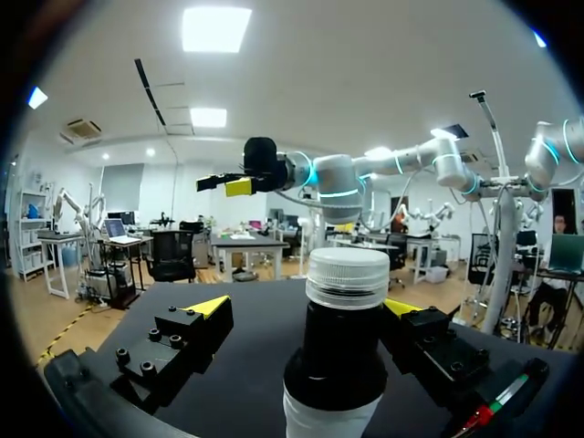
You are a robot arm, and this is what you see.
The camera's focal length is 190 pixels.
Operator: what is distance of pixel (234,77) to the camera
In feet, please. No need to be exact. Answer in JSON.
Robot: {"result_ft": 5}
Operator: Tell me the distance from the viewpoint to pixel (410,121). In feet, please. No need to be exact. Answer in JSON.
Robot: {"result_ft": 7}
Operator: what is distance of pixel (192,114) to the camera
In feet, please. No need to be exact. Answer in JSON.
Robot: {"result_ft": 7}
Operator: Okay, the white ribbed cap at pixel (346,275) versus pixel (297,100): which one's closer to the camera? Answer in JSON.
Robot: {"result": "white ribbed cap at pixel (346,275)"}
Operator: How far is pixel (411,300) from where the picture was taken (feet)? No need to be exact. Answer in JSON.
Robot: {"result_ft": 8}
